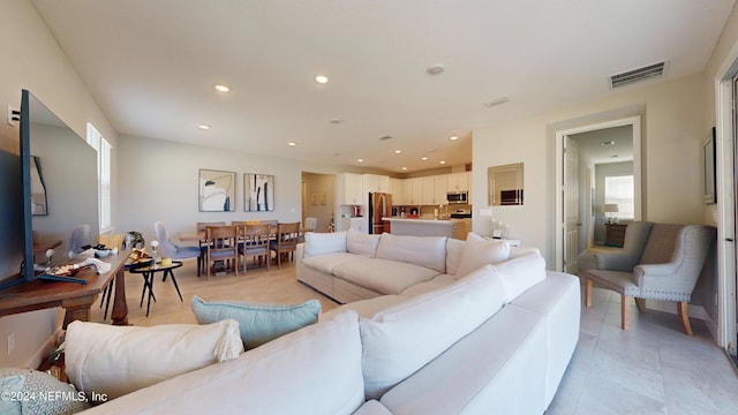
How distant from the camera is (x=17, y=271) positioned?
1.52 meters

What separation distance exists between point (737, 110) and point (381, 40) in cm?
283

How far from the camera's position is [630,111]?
3.22 m

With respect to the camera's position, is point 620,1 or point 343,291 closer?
point 620,1

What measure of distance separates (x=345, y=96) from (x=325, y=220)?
19.3 feet

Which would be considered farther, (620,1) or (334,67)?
(334,67)

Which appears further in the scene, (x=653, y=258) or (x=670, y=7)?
(x=653, y=258)

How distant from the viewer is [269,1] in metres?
1.77

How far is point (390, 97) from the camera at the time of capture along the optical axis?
3.27 metres

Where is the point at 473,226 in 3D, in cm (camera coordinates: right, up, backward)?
(182, -33, -460)

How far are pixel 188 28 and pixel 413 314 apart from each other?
2.56 metres

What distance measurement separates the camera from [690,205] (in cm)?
276

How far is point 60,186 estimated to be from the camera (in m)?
1.71

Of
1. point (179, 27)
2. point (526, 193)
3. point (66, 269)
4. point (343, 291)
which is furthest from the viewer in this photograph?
point (526, 193)

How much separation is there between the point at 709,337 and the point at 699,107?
88.0 inches

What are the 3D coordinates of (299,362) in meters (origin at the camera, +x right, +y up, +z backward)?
(-0.18, -0.39, -0.67)

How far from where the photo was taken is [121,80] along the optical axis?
2834 mm

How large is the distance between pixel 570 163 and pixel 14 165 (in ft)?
19.1

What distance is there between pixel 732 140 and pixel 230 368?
3.57 meters

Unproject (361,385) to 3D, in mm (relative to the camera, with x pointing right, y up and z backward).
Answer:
(-23, -548, -812)

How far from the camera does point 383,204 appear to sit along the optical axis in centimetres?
870

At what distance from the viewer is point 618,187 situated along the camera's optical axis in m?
7.62

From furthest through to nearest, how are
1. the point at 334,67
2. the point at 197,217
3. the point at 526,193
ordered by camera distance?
the point at 197,217 → the point at 526,193 → the point at 334,67
